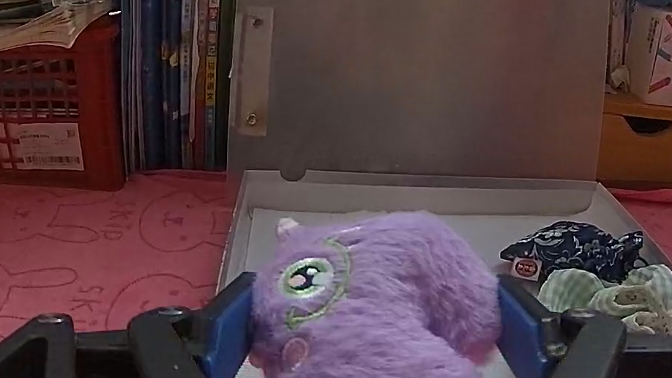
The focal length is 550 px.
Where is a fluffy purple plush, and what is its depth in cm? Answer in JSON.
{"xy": [372, 320], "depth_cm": 12.1}
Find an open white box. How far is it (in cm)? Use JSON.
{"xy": [613, 210], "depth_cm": 42.2}
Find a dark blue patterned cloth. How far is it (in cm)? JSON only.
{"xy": [584, 250], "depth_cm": 34.4}
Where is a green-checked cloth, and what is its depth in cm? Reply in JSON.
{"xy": [613, 298], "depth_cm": 26.0}
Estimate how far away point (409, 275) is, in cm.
13.2
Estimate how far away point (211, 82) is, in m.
0.430
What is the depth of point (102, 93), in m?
0.391
